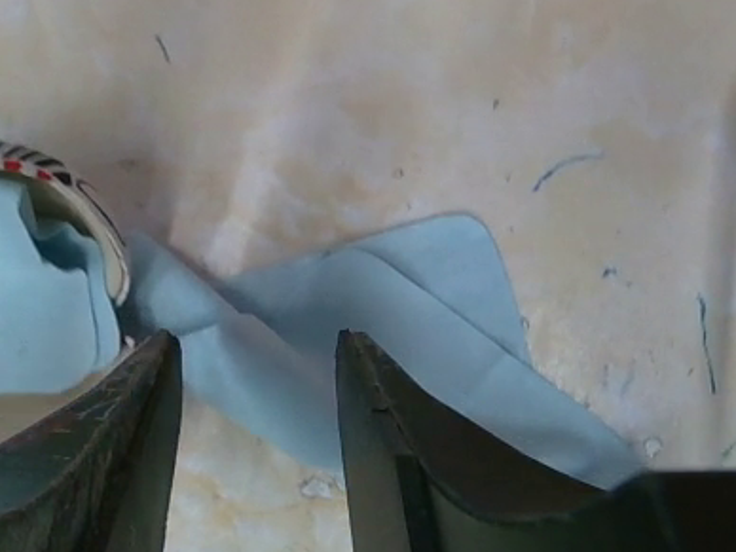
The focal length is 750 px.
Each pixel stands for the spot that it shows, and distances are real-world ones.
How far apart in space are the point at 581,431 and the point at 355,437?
0.302 feet

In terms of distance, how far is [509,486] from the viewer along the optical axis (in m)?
0.08

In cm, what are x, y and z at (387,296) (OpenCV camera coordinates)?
(0.5, 0.5, 18.7)

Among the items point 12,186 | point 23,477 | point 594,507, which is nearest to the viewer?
point 594,507

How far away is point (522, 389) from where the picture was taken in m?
0.19

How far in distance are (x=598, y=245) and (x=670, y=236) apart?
0.02 m

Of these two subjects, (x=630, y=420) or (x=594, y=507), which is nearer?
(x=594, y=507)

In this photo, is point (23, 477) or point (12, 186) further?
point (12, 186)

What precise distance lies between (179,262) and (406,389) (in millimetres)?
92

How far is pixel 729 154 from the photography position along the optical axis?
18.6 centimetres

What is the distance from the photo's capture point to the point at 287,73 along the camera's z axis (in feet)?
0.60

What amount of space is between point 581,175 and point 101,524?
145 millimetres

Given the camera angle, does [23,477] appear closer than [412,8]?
Yes

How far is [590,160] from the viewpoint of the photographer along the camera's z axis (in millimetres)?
185

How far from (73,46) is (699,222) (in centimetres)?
16.1

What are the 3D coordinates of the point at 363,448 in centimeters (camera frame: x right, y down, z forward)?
(-0.1, 2.5, 11.1)

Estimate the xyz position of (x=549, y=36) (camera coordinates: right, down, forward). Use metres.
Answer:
(0.043, -0.057, 0.182)

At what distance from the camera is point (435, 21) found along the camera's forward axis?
181mm

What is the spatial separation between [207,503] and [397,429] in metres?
0.12

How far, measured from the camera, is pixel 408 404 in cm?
10.4

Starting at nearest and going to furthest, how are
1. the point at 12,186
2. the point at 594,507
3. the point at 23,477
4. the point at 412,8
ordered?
the point at 594,507 < the point at 23,477 < the point at 12,186 < the point at 412,8

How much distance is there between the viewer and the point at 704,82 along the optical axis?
183 mm

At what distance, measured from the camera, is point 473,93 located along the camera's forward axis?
18.3 cm
